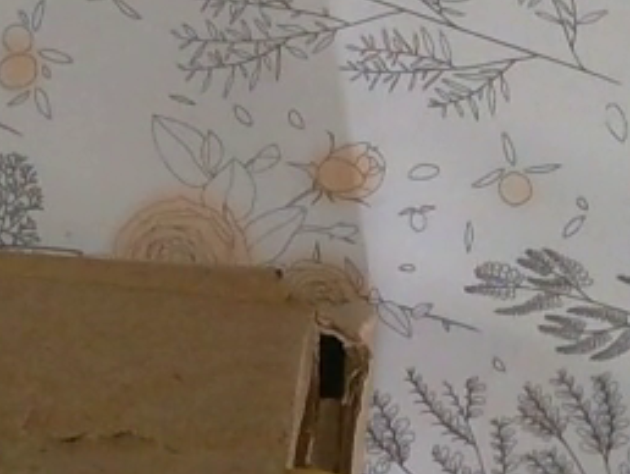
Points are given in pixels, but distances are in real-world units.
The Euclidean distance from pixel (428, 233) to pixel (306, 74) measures 0.058 metres.
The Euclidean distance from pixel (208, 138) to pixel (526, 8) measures 0.099 metres.
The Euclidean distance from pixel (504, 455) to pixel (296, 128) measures 0.107 metres.
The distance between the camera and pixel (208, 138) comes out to 0.278 metres.
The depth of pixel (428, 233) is 0.272 metres.
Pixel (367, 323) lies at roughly 0.269 metres from the camera.
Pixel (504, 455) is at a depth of 0.266 metres.
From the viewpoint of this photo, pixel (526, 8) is 0.274 metres away.
